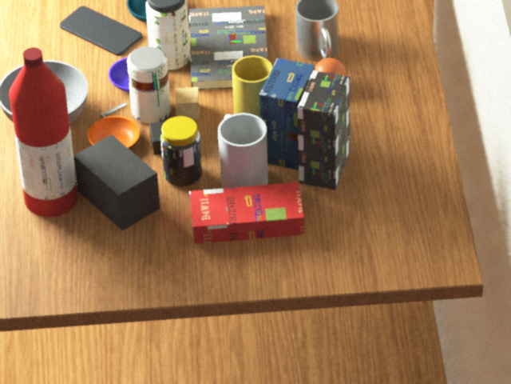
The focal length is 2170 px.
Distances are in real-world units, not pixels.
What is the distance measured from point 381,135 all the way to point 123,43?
505 millimetres

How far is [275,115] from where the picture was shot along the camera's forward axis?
11.536ft

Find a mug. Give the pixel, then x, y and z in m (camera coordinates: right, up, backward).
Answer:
[243,151], at (-0.020, 0.065, -3.475)

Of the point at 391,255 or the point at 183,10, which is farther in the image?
the point at 183,10

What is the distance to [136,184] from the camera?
3.46m

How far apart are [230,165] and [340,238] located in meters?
0.21

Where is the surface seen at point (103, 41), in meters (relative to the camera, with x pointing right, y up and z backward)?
(-0.268, 0.265, -3.823)

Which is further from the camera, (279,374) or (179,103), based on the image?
(279,374)

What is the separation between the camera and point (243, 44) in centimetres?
378.8

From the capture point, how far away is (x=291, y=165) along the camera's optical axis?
11.756 ft

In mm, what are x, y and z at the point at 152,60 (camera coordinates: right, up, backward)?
(-170, 218, -3608)

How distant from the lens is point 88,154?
350.8cm

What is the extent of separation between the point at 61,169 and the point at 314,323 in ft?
4.08

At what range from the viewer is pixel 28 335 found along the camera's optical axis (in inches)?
180.39

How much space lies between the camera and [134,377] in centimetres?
449.1

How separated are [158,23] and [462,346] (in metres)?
0.93

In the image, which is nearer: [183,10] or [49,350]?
[183,10]

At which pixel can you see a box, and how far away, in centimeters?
[283,110], 350.3 centimeters

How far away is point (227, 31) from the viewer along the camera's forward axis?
381.4cm
